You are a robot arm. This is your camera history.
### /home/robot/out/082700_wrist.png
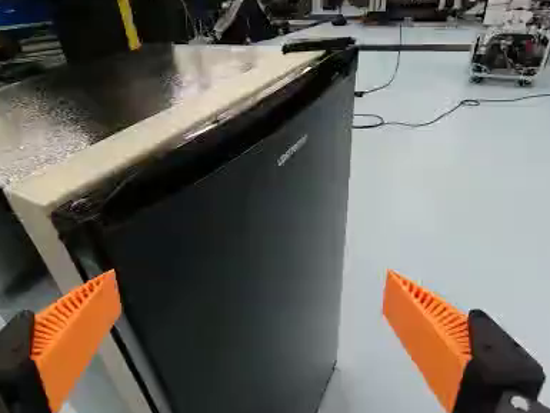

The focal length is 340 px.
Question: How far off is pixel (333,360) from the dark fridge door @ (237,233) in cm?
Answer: 69.4

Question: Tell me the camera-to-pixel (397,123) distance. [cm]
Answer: 235.1

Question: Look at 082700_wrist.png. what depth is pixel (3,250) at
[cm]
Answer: 27.3

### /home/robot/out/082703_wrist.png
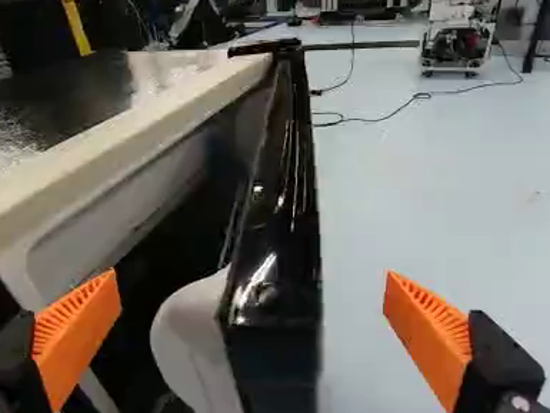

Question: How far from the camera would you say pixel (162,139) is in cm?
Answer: 28.6

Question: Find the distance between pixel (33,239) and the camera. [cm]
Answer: 19.3

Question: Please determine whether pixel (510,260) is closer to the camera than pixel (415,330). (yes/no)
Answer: No.

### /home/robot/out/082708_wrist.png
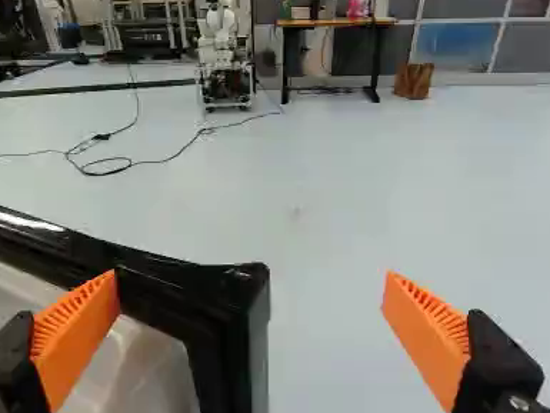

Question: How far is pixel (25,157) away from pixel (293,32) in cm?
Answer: 273.9

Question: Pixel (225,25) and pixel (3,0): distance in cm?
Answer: 615.6

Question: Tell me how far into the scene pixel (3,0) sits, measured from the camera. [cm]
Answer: 599.6

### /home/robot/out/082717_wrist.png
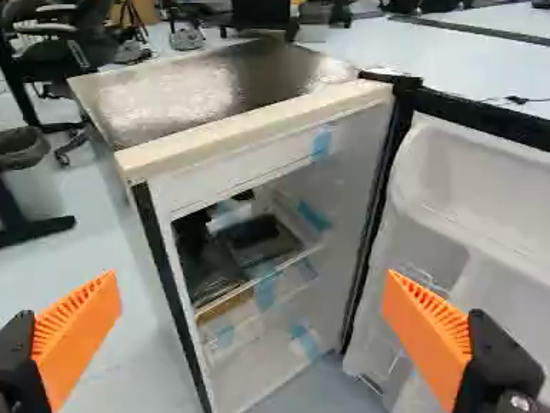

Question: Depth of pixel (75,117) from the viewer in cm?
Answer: 229.9

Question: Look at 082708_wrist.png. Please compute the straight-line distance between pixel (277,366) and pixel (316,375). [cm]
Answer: 11.3

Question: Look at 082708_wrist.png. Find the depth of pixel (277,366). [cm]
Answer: 100.8

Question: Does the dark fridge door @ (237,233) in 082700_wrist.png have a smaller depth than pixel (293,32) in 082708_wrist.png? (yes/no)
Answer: Yes.

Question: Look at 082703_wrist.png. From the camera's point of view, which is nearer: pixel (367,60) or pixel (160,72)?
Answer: pixel (160,72)

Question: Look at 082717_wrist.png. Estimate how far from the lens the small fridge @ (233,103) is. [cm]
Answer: 49.4

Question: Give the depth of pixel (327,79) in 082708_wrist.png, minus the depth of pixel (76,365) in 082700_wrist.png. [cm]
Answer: 371.6

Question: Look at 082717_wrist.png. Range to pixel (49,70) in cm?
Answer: 146.3

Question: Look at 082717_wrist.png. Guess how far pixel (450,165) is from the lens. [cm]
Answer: 54.7

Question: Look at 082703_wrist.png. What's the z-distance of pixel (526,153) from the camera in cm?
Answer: 184.1

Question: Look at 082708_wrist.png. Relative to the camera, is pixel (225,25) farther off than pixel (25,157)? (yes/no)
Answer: Yes.

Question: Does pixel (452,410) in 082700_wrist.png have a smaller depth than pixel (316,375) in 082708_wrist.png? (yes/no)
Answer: Yes.

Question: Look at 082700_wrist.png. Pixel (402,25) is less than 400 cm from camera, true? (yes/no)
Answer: No.

